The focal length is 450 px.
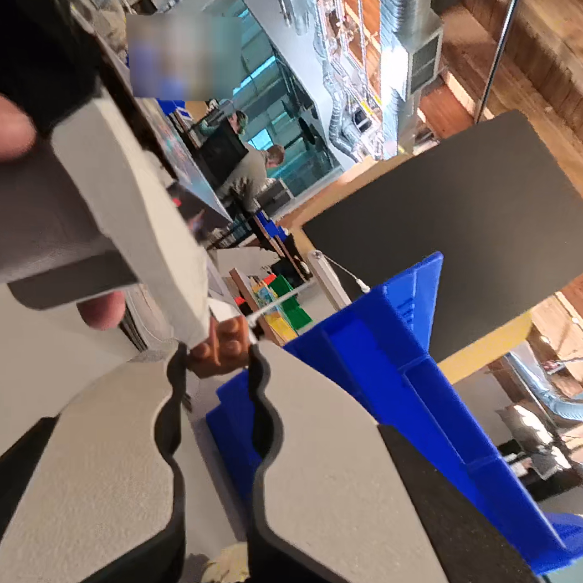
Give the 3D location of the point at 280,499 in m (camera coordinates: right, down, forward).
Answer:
(-0.002, 0.036, 0.073)

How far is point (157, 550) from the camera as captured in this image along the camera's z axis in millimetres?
61

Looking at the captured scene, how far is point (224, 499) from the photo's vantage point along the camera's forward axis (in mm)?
312

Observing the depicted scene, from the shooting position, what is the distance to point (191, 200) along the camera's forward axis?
581 millimetres

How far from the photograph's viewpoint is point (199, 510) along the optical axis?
0.270 meters

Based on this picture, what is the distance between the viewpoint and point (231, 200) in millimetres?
4446

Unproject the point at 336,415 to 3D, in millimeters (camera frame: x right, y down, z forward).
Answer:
(9, 27, 97)

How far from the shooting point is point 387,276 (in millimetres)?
716

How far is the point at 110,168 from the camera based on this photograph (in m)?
0.094

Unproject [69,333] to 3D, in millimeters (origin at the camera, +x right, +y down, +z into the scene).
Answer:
(-140, 25, 261)

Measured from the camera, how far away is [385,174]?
76.3cm

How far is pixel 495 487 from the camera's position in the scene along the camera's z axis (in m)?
0.277
